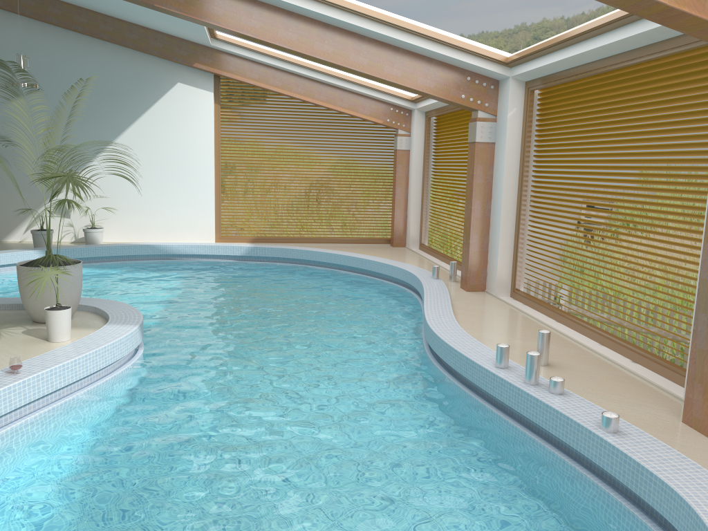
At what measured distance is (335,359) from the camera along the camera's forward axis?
21.7ft

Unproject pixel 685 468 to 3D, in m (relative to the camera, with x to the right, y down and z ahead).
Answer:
(1.97, 1.21, 3.65)

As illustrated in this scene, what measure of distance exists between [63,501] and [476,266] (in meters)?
6.63

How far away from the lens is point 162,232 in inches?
530

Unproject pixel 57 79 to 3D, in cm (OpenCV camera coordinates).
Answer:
(-612, -384, 1263)

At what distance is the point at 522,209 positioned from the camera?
28.0 feet

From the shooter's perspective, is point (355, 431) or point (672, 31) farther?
point (672, 31)

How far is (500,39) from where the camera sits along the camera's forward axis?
1730 centimetres

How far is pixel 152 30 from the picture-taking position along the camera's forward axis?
12464mm

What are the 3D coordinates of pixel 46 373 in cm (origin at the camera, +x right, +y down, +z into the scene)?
(-252, 89, 502)

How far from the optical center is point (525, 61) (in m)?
7.81

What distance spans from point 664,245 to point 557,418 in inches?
455

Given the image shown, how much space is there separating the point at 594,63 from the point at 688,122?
1.47m

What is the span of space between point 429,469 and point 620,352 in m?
2.96

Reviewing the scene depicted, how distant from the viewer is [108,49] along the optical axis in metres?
12.7

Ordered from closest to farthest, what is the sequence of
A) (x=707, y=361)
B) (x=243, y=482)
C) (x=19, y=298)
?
1. (x=243, y=482)
2. (x=707, y=361)
3. (x=19, y=298)

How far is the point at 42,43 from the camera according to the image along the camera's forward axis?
40.9 feet

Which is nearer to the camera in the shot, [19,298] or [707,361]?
[707,361]

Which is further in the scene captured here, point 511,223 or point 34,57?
point 34,57

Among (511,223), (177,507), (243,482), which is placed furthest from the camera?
(511,223)

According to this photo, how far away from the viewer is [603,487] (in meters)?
4.06

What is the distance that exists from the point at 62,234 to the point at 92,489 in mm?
10547

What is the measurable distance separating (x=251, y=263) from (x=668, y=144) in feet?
28.7
